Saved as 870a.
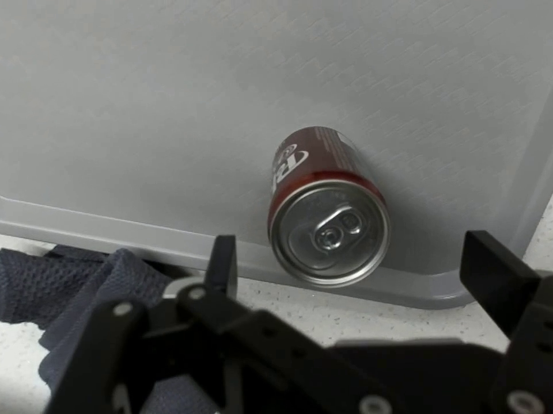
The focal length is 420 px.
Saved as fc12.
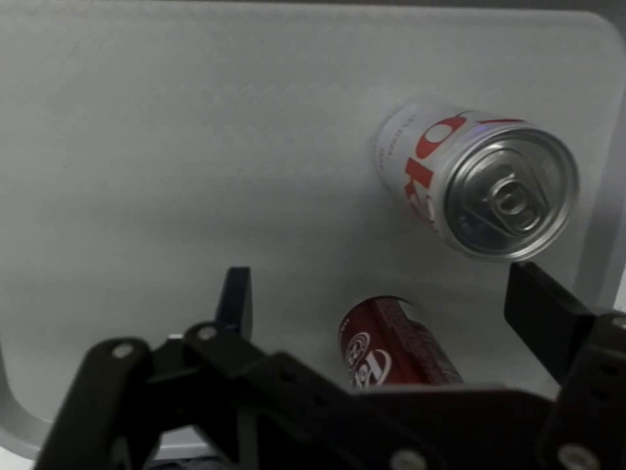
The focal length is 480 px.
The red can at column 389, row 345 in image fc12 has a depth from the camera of 26.0 cm.
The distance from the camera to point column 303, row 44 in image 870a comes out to 25.5 cm.
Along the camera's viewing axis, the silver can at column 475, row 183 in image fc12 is 18.5 cm out.
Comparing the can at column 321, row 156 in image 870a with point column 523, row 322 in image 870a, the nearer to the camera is point column 523, row 322 in image 870a.
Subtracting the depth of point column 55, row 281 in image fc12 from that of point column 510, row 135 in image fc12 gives -10.2 cm.
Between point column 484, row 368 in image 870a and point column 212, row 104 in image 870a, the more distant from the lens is point column 212, row 104 in image 870a.
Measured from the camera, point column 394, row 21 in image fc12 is 25.6 cm away.
